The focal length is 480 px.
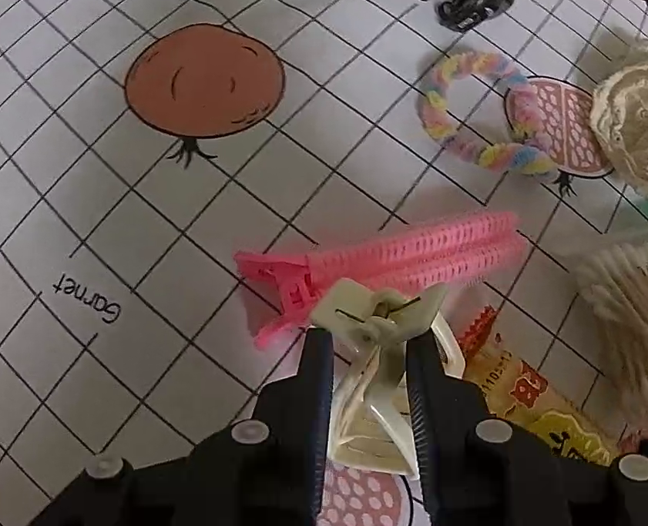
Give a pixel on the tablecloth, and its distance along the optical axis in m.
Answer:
(58,63), 0.187 m

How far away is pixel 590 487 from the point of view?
64 mm

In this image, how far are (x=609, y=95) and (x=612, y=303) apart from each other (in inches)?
4.52

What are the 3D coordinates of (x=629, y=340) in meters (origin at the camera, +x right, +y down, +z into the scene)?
(0.125, 0.035, 0.164)

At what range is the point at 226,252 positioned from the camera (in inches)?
6.93

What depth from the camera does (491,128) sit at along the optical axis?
20.5 cm

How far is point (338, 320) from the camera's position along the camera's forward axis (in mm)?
127

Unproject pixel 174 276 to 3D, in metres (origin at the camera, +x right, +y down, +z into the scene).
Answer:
(-0.056, 0.006, 0.171)

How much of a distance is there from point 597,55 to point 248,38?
20.4 cm

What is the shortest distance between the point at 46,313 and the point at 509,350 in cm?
18.4

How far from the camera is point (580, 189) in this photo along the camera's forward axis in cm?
20.3

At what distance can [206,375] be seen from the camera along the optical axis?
164mm

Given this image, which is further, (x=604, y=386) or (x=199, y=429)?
(x=604, y=386)

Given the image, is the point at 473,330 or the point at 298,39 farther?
the point at 298,39

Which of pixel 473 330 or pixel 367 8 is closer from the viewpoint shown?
pixel 473 330

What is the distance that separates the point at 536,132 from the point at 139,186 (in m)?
0.183

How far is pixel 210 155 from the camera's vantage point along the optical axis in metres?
0.185

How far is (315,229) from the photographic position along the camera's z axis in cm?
18.2
